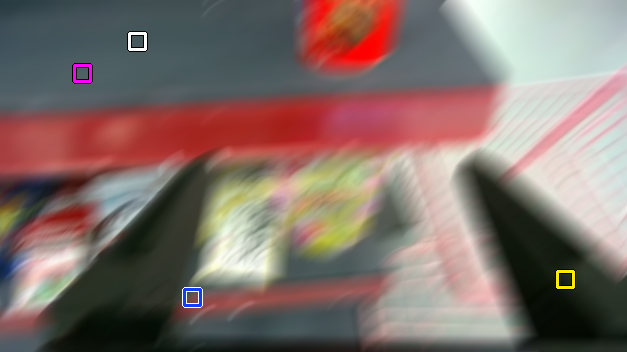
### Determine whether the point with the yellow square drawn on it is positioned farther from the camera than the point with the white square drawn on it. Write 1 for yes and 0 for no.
0

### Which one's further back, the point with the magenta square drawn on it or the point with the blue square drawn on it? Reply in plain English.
I think the point with the blue square drawn on it.

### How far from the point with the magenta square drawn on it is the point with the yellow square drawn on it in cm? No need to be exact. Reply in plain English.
They're about 29 centimeters apart.

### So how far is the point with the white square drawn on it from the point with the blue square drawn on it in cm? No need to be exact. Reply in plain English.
Close to 44 centimeters.

